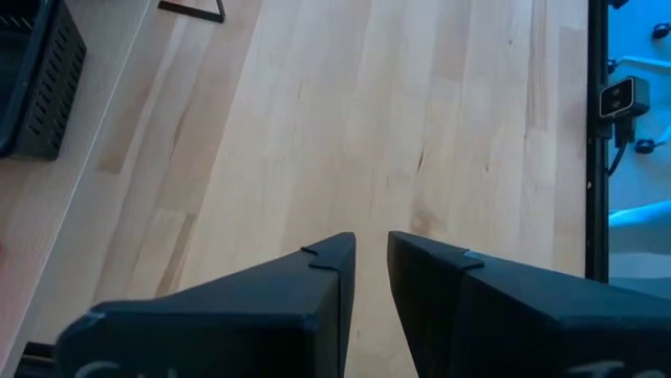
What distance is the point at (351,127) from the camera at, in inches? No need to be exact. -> Approximately 17 inches.
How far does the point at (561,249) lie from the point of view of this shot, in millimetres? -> Approximately 450 millimetres.
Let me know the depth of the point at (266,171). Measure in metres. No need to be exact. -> Approximately 0.40 metres.
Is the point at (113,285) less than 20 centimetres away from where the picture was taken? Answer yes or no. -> No.
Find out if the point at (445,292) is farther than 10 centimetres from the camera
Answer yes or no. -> No.
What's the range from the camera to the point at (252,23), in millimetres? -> Approximately 438 millimetres.
